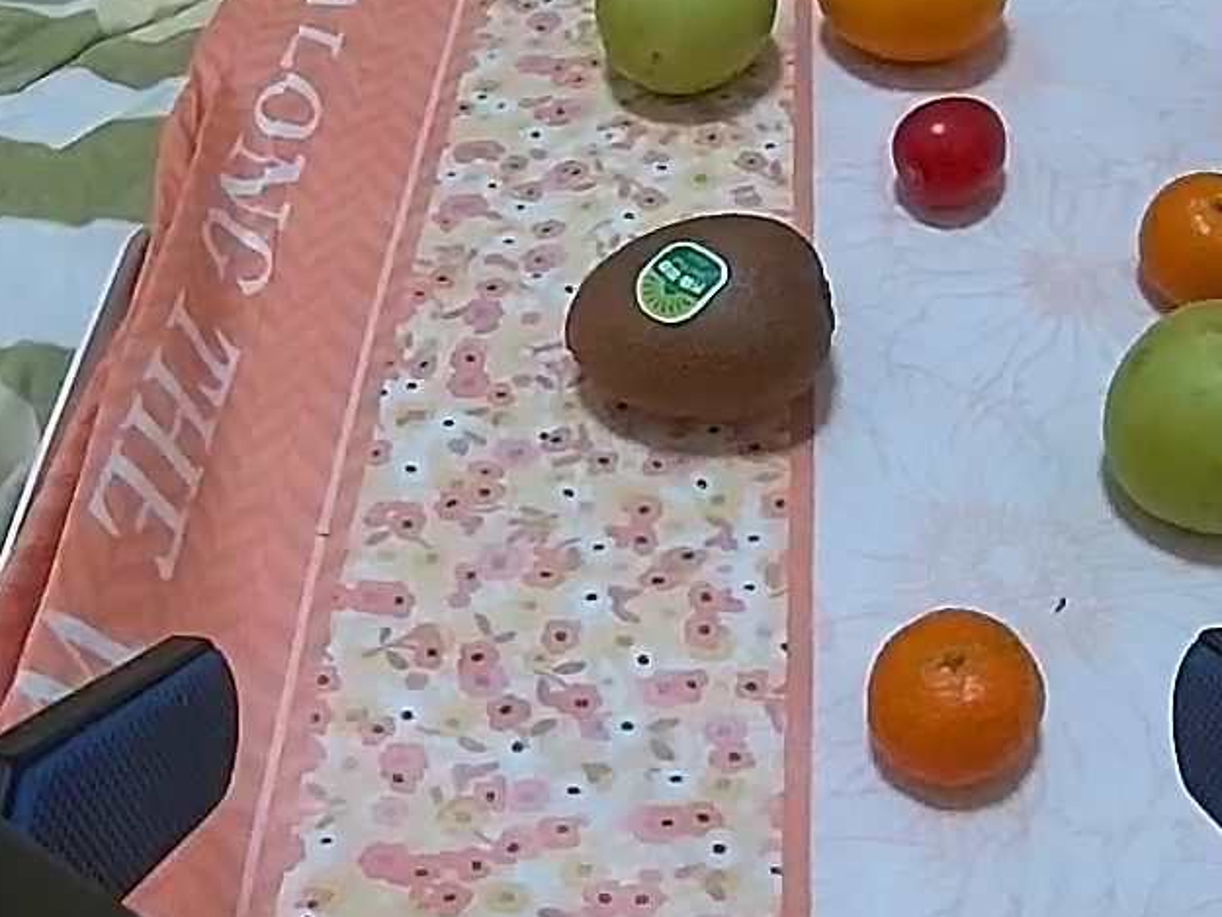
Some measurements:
From the camera's view, which side of the kiwi faces away from the green fruit at <1211, 397>, right or left, so a sideways reach there won't hit the green fruit at <1211, 397>? Return JSON.
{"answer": "left"}

If you rotated the image a half turn, which side of the kiwi would the green fruit at <1211, 397> be on, right or left? Return JSON.
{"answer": "left"}

